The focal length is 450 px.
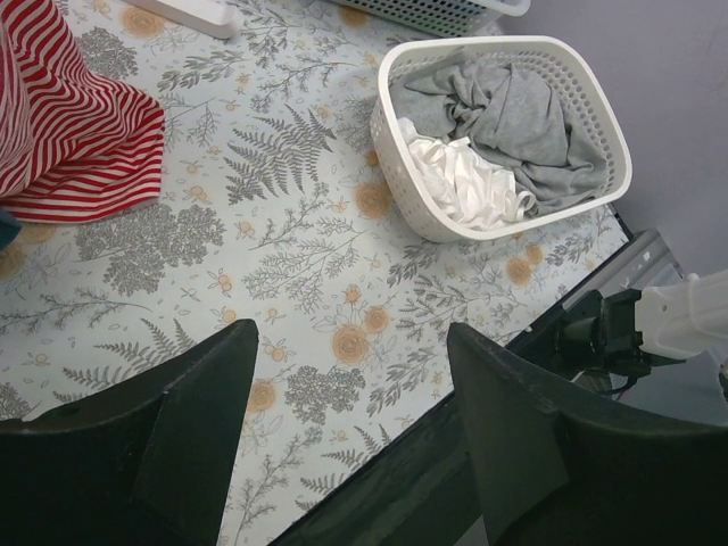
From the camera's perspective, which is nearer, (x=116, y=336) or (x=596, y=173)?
(x=116, y=336)

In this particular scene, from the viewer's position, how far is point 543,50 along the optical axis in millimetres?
598

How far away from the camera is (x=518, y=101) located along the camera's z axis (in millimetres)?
554

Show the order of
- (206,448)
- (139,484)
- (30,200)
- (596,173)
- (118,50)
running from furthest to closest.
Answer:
(596,173), (118,50), (30,200), (206,448), (139,484)

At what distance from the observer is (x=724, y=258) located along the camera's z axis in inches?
25.94

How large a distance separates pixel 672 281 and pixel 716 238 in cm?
8.7

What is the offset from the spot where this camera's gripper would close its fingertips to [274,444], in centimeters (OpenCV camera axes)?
(-7.5, 14.0, 27.1)

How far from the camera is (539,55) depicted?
60.0cm

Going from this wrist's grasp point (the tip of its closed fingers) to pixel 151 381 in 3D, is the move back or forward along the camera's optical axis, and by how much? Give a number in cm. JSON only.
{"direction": "back", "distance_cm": 5.8}

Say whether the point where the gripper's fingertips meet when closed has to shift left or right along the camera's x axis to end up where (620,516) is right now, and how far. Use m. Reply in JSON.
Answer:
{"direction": "right", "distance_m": 0.036}

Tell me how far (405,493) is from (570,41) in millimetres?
686

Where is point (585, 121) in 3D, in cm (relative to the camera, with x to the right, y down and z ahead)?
(32.7, -22.1, 62.7)

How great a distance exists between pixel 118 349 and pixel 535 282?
0.497m

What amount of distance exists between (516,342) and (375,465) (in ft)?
0.783

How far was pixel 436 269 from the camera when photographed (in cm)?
54.0

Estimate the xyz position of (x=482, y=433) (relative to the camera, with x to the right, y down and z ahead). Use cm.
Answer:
(3.1, 3.8, 10.9)

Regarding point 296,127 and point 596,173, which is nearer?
point 296,127

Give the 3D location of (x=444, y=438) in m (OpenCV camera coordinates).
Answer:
(0.098, 0.177, 0.488)

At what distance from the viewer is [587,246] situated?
651 millimetres

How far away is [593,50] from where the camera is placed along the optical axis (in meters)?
0.660

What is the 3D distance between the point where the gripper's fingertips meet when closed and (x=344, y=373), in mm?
325

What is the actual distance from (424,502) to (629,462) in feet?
1.523

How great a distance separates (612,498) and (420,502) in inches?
17.81

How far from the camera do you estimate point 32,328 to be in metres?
0.371

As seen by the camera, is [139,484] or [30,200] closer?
[139,484]

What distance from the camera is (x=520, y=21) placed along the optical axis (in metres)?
0.721

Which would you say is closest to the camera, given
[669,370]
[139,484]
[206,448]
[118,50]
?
[139,484]
